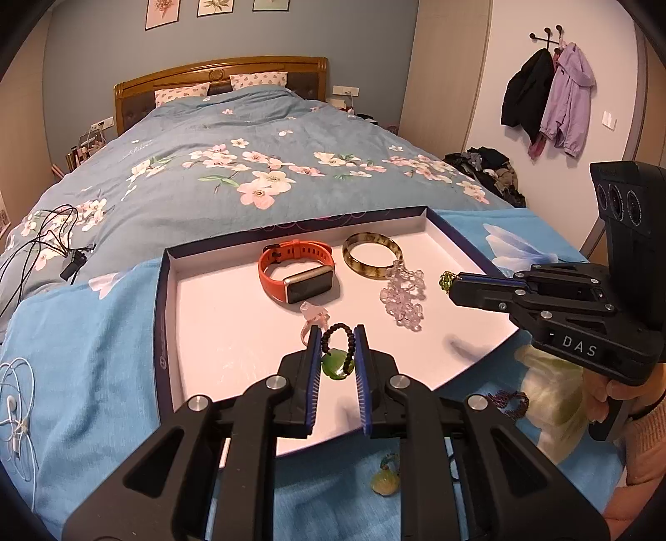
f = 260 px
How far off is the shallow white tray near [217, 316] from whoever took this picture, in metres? 0.187 metres
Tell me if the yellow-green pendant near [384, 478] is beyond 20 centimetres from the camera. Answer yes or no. No
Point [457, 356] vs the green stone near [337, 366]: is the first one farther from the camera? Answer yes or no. Yes
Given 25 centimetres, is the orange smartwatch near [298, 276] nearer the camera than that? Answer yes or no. Yes
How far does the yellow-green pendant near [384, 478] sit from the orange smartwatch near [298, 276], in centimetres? 15.4 centimetres
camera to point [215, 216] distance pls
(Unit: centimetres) 38.6 centimetres
